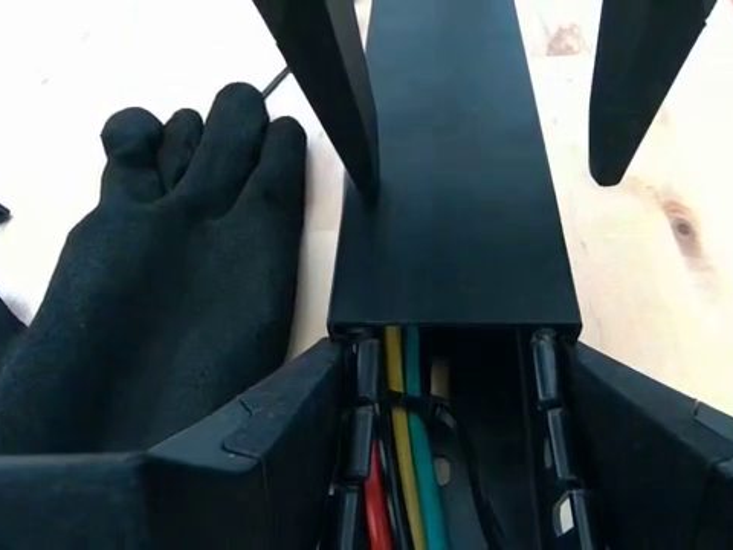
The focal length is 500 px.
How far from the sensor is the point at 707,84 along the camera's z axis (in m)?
0.199

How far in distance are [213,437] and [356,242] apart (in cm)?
5.4

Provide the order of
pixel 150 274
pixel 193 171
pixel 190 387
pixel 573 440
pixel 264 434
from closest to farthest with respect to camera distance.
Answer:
pixel 264 434 < pixel 573 440 < pixel 190 387 < pixel 150 274 < pixel 193 171

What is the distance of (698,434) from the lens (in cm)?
6.1

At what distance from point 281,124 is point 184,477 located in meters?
0.170

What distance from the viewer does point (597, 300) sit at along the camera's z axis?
147 mm

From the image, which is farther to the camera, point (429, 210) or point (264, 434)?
point (429, 210)

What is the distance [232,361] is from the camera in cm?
13.6

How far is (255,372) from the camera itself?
0.449 feet

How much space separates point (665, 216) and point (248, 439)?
160 mm

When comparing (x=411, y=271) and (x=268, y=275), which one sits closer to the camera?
(x=411, y=271)

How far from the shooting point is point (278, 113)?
0.217 meters

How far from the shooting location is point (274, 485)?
6.2cm

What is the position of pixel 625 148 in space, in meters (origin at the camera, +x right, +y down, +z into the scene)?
(0.054, -0.026, 0.098)

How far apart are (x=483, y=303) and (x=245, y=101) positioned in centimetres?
14.5

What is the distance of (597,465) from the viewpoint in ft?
0.268

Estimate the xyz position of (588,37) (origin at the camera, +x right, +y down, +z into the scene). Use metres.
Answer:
(0.108, -0.115, 0.231)
